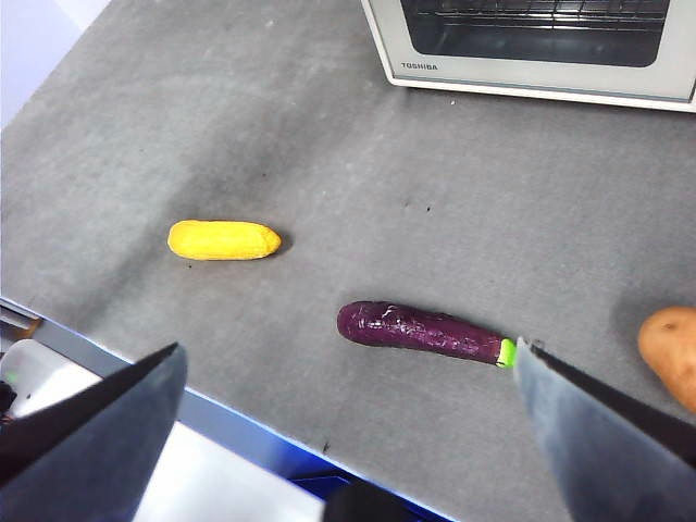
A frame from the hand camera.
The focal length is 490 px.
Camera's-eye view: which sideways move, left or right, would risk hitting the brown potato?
right
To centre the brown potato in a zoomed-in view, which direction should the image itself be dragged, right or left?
left
